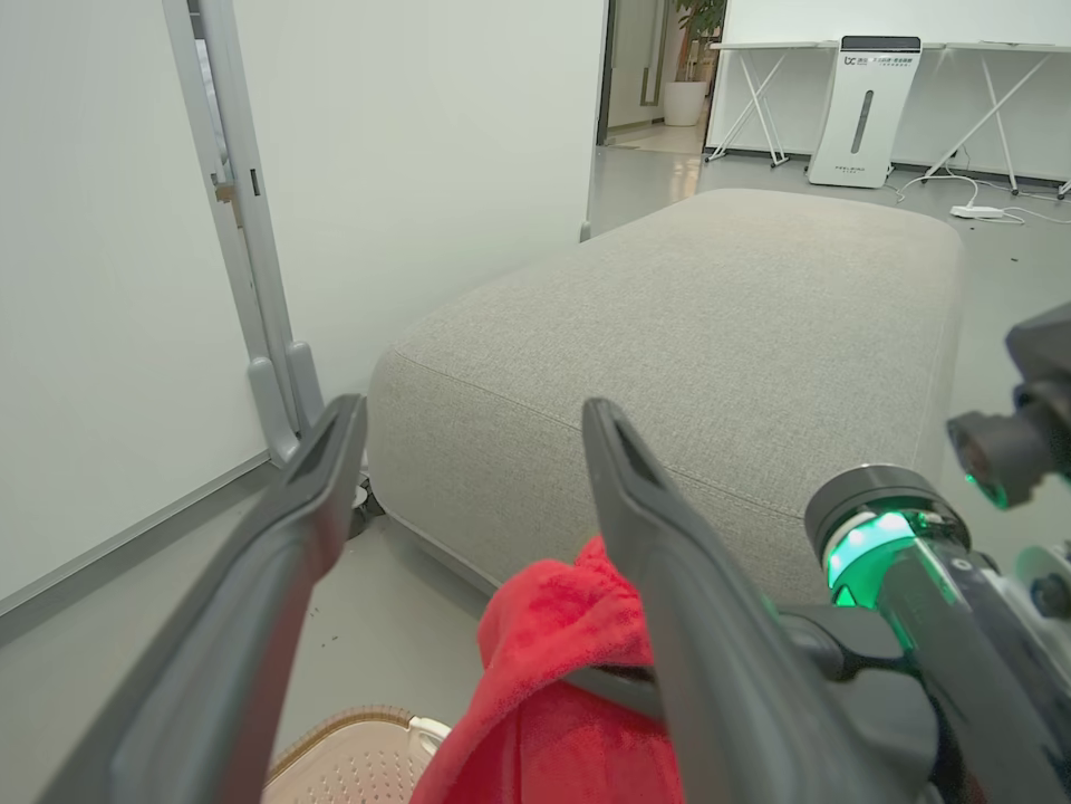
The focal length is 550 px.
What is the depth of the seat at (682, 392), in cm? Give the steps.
Real size ≈ 57.5 cm
Edges: (371, 381), (949, 402)
Size in the image = √((949 - 371)² + (402 - 381)²) = 578 px
Depth = focal length × real size / size in the image = 550 × 57.5 / 578 = 54.7 cm
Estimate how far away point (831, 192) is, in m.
2.891
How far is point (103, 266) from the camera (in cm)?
61.8
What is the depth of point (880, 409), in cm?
45.3
